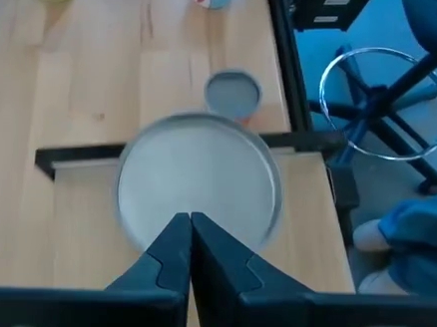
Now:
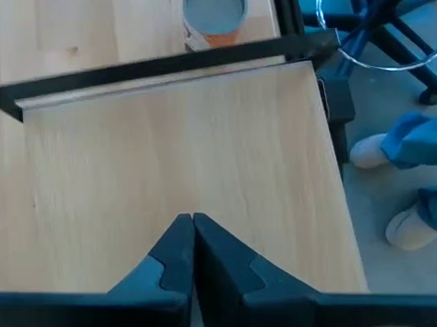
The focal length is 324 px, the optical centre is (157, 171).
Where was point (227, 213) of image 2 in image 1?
hidden
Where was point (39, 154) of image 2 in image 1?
[65, 212]
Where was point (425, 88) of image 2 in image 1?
[424, 179]
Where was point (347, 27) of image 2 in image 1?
[348, 116]
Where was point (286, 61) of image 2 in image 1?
[297, 151]
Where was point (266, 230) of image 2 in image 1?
hidden
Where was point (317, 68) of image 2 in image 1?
[326, 159]
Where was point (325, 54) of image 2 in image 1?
[334, 148]
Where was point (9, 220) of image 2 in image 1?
[14, 272]
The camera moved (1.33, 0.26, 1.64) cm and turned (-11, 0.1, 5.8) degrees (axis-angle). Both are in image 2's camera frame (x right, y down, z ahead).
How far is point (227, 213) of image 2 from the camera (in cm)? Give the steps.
Same point in image 1: hidden, so can't triangulate
Depth by eye ≈ 20.1 cm
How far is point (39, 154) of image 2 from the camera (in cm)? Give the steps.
Same point in image 1: (65, 212)
Lens distortion: small
With the camera's turn undone = (65, 212) rotated by (11, -0.1, -5.8) degrees = (67, 159)
Parallax in x = 67 - 39 = 28 px
Pixels from centre = 67 - 157 = -90 px
Depth = (focal length * move right - pixels from centre * move ahead) / parallax = (324 * 1.33 - (-90) * 1.64) / 28 = (430.92 - (-147.6)) / 28 = 578.52 / 28 = 20.7 cm
